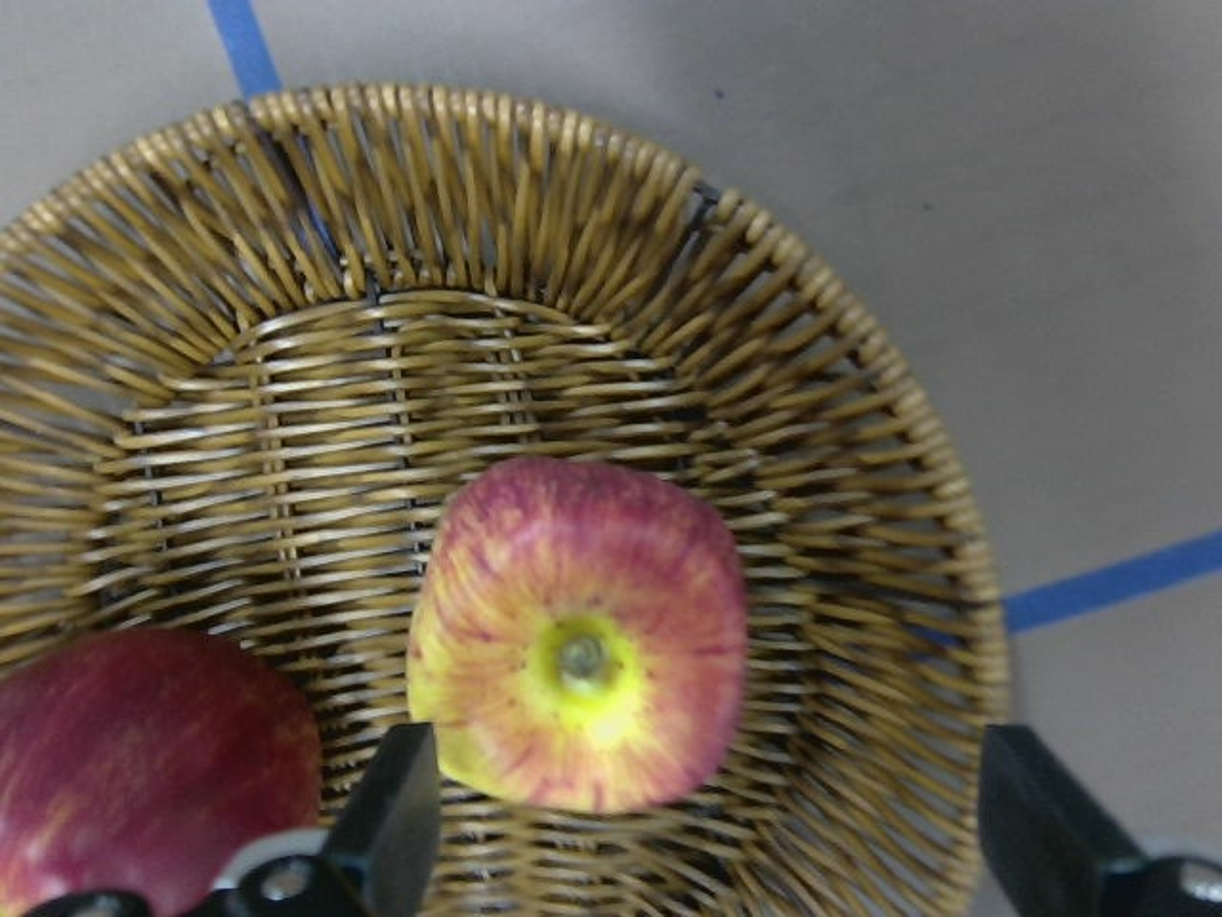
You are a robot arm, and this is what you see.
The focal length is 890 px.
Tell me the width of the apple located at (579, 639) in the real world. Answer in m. 0.068 metres
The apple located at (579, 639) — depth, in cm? 17.6 centimetres
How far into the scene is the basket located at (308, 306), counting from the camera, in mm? 227 millimetres
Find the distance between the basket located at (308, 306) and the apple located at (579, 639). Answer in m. 0.115 metres
